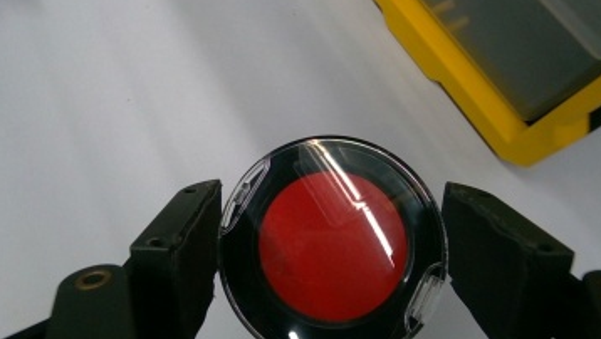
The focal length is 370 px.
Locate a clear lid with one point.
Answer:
(331, 249)

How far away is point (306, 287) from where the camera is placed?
0.261ft

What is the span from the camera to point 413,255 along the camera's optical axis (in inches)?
3.20

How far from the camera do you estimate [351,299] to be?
0.259ft

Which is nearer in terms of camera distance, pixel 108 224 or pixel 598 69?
pixel 598 69

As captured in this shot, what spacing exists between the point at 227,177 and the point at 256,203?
0.139 m

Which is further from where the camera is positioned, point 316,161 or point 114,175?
point 114,175

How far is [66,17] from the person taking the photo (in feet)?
0.847

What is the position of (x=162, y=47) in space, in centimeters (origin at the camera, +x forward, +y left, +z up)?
(24.9, 9.4, 8.3)

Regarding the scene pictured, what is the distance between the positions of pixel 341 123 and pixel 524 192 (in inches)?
4.51

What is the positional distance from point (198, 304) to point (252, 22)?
0.723 ft

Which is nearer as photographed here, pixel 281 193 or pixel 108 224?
pixel 281 193

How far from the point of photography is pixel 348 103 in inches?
9.19

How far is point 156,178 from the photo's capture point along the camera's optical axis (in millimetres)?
220

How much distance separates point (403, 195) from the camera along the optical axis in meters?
0.085

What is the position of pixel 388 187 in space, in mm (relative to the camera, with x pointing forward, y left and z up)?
(85, -20, -4)

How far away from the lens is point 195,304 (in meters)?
0.074
